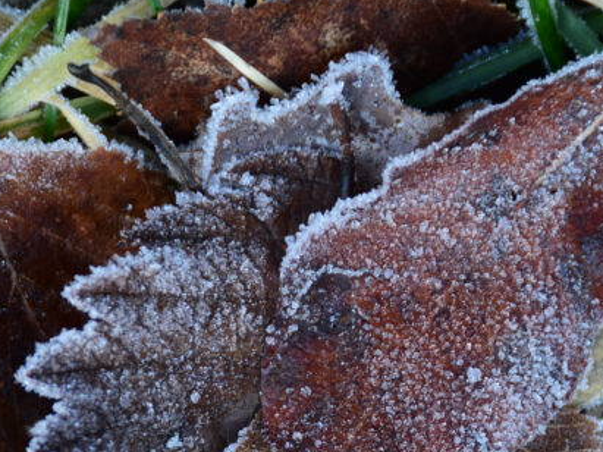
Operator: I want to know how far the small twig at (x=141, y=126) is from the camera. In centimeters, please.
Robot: 15.7
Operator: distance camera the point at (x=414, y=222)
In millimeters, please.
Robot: 149
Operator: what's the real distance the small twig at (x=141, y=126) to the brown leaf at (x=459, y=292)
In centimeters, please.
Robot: 4.2
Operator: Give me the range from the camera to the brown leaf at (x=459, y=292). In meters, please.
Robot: 0.148
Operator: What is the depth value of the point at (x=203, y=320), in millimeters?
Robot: 148
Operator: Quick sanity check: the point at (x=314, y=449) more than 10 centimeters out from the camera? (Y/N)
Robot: Y
